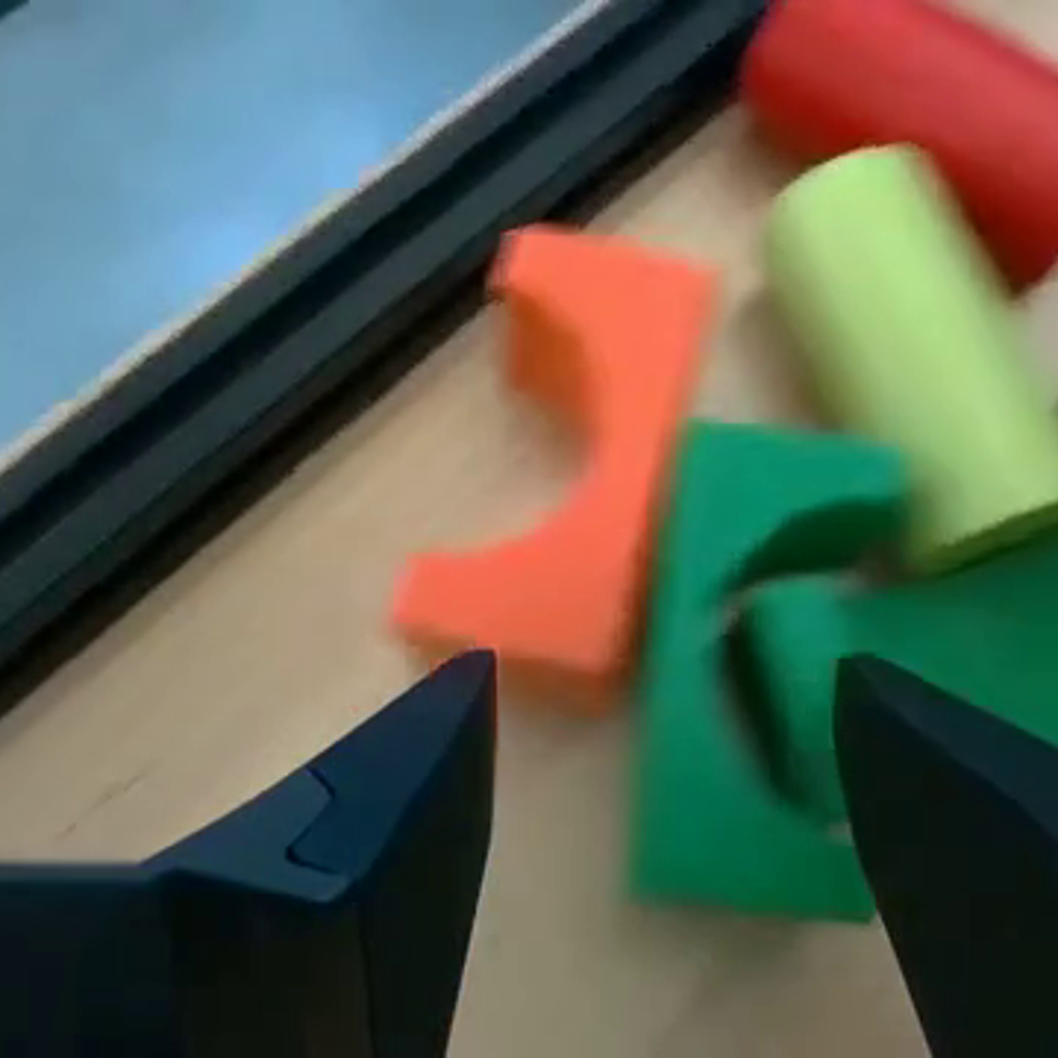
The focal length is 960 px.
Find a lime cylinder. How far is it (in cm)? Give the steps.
Location: (915, 339)
Edges: (816, 169), (1017, 536)
Size in the image = √((1017 − 816)² + (536 − 169)²) = 418 px
Physical size ≈ 5.9 cm
Depth = focal length × physical size / size in the image = 960 × 5.9 / 418 = 13.6 cm
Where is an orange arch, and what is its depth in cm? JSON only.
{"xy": [633, 471], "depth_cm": 12.0}
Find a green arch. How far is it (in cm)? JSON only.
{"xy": [742, 662], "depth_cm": 12.1}
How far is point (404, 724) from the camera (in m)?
0.084
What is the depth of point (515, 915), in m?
0.131
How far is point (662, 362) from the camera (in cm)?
12.5
